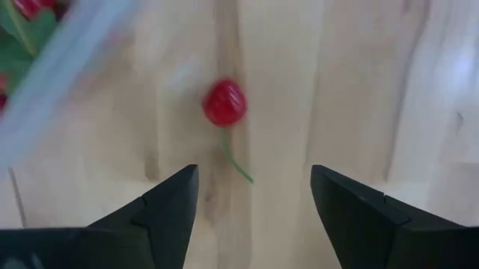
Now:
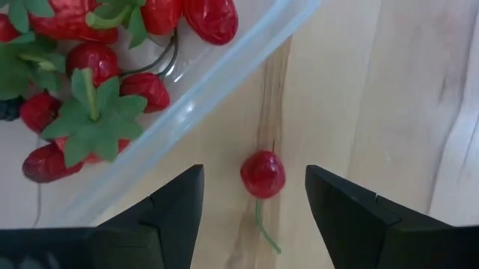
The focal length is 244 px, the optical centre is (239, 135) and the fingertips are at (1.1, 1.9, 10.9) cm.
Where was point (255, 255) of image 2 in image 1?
[230, 188]
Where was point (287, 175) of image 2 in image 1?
[250, 101]
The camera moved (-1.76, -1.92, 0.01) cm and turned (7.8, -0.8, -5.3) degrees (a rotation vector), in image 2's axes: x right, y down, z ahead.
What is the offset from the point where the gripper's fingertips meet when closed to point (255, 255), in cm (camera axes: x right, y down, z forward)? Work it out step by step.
Match in image 1: (230, 188)
Lens distortion: small
Without the rotation = (230, 188) rotated by (-7.8, 0.8, 5.3) degrees = (226, 223)
Parallax in y = 223 − 255 = -32 px
Pixels from centre = 223 − 135 = 88 px
Depth = (focal length × move down − pixels from centre × move ahead) ÷ parallax = (244 × (-1.92) − 88 × 0.01) ÷ (-32) = (-468.48 − 0.88) ÷ (-32) = -469.36 ÷ (-32) = 14.7 cm
Right of the camera = (x − centre x) × depth ÷ focal length = (255 − 239) × 14.7 ÷ 244 = 1.0 cm
Down from the camera = (y − centre y) × depth ÷ focal length = (255 − 135) × 14.7 ÷ 244 = 7.2 cm
Offset = (right, down, depth) − fingertips = (1.0, 7.2, 14.7) − (1.1, 1.9, 10.9) = (-0.1, 5.3, 3.8) cm
Would closing now pinch that exact spot? no
